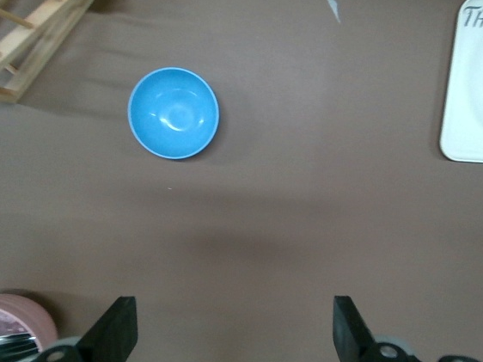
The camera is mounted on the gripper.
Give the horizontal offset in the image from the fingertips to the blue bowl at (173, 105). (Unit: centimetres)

12.3 cm to the left

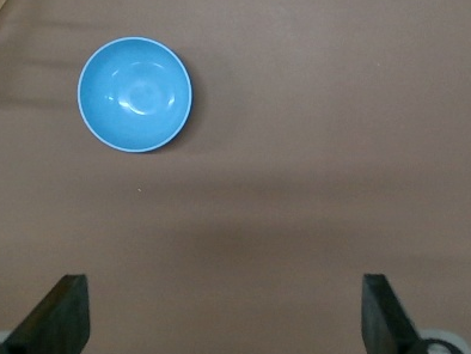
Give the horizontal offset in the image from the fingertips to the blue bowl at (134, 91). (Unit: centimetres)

14.1 cm to the left

